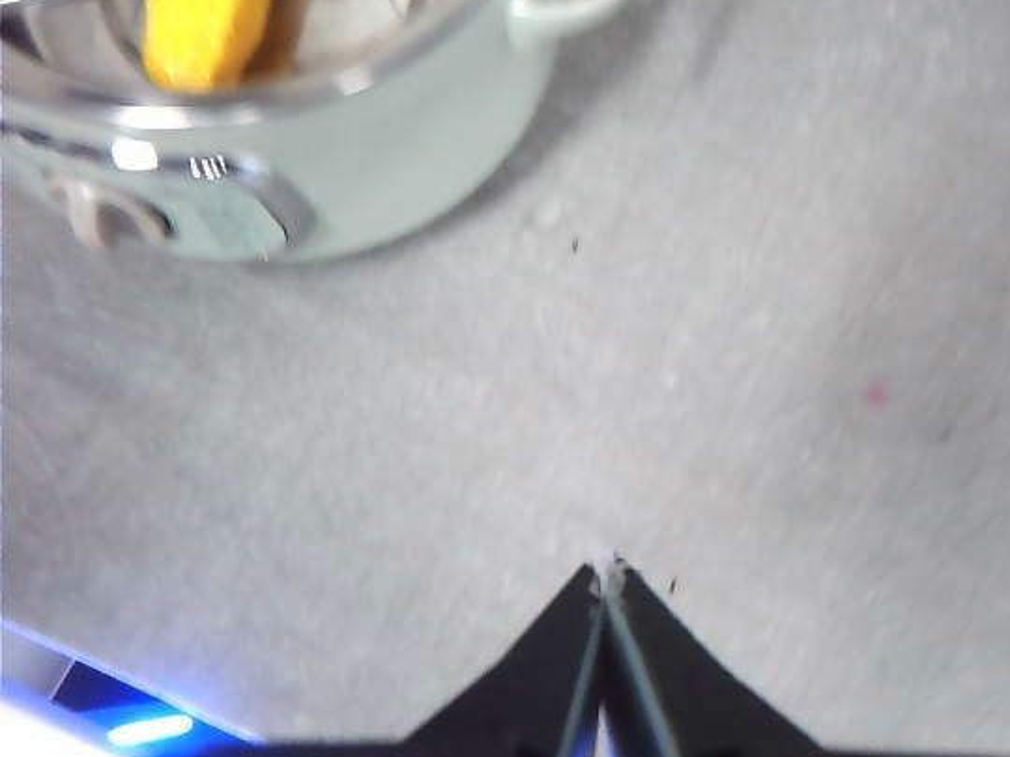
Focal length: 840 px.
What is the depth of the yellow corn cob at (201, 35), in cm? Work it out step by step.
Physical size: about 4.1 cm
Endpoints: (143, 35), (262, 35)
Size in pixels = 262 - 143 = 119 px
Distance from the camera = focal length * physical size / size in pixels = 840 * 4.1 / 119 = 28.9 cm
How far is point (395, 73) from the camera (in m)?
0.267
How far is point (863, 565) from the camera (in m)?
0.388
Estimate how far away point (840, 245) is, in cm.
41.2
